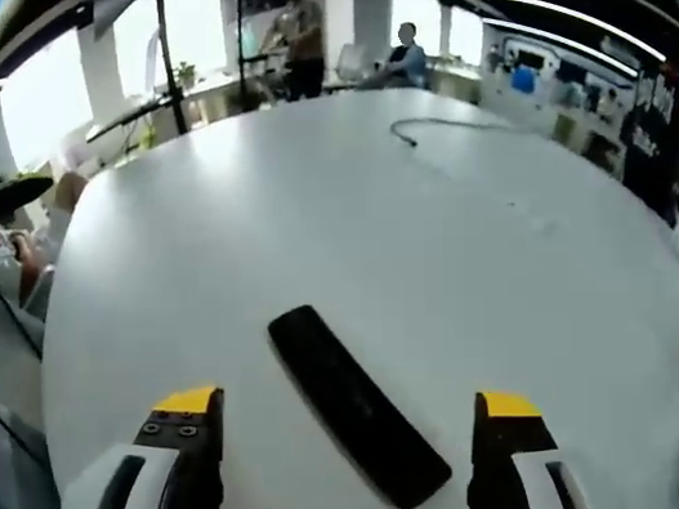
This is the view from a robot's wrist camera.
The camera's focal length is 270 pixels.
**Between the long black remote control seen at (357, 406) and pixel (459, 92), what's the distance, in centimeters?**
approx. 304.7 centimeters

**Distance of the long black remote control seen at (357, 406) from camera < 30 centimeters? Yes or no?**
yes

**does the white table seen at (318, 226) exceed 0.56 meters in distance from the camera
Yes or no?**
no

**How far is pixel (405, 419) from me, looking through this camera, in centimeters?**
approx. 13.3 centimeters

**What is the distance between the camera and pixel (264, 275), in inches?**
approx. 8.9 inches

